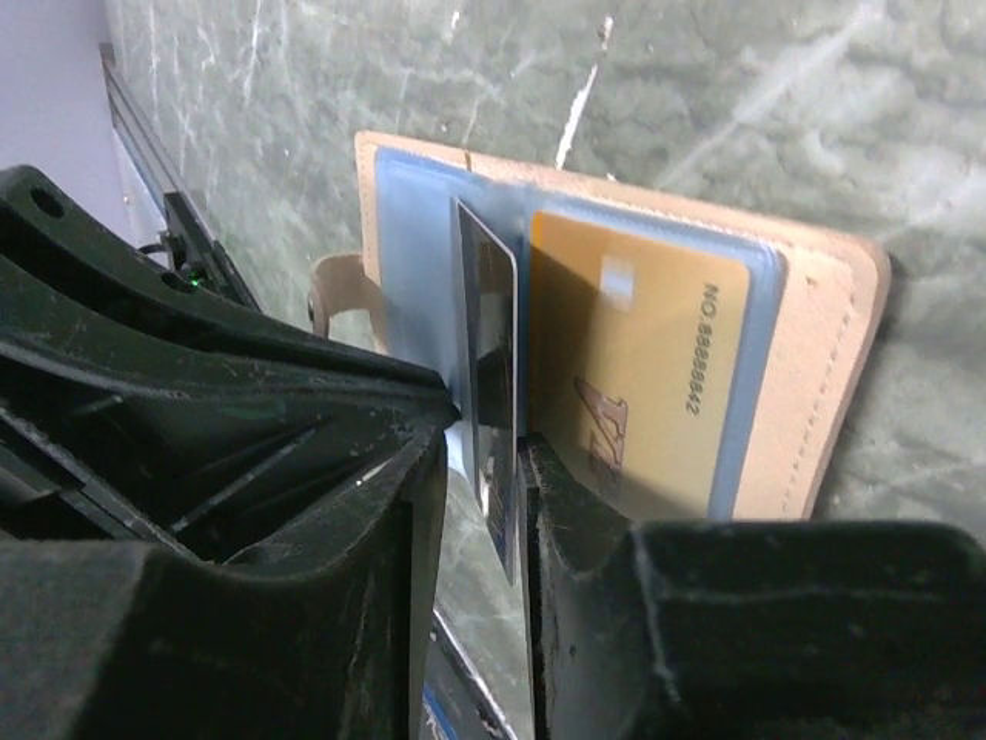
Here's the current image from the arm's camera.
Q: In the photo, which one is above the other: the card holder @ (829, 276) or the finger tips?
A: The card holder @ (829, 276) appears above the finger tips in the photo.
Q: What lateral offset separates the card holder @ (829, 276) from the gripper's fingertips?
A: 5.1 centimetres right, approximately.
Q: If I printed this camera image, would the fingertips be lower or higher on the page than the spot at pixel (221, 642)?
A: In the camera image, the fingertips appear higher than the spot at pixel (221, 642).
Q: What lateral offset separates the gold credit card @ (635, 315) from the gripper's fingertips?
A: 2.9 centimetres right, approximately.
